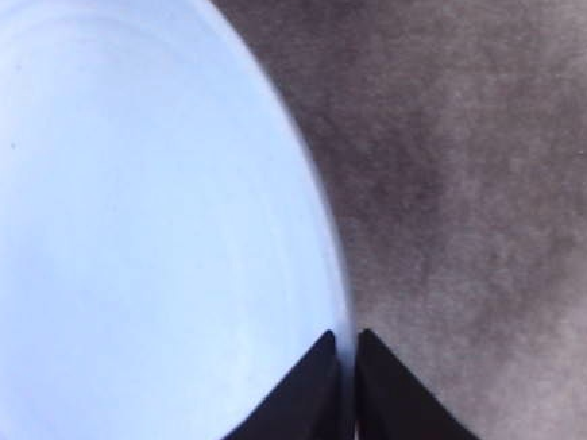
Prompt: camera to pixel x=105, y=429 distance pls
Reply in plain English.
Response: Pixel x=105, y=429 lies at roughly 18.5 cm from the camera.

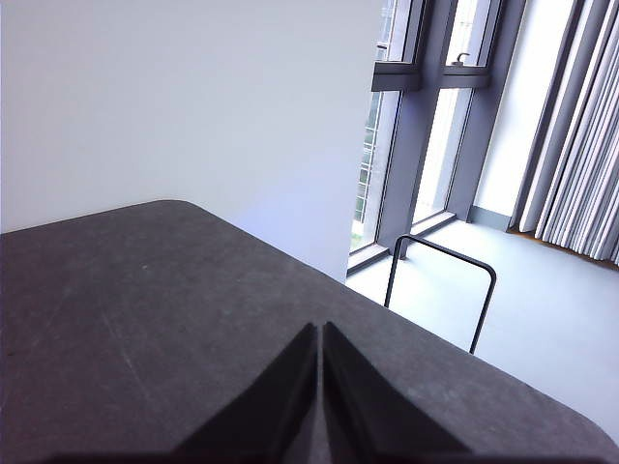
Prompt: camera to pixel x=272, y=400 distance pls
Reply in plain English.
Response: Pixel x=272, y=400 lies at roughly 8.1 cm from the camera.

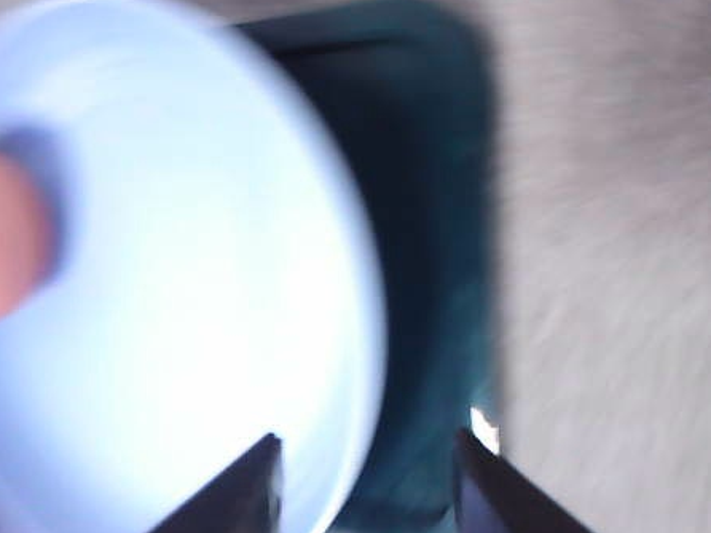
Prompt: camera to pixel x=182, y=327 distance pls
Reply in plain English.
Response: Pixel x=182, y=327 lies at roughly 25.2 cm from the camera.

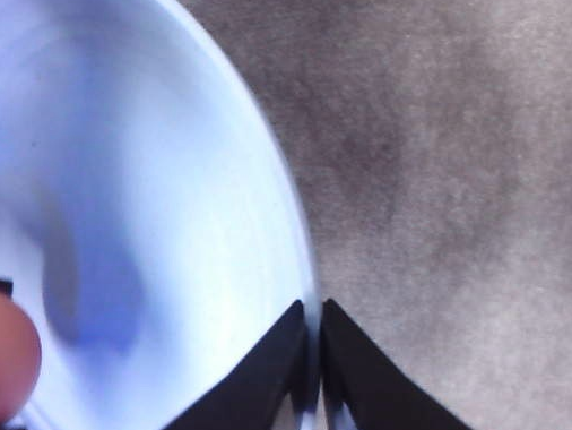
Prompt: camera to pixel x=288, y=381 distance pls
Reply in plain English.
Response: Pixel x=288, y=381 lies at roughly 8.6 cm from the camera.

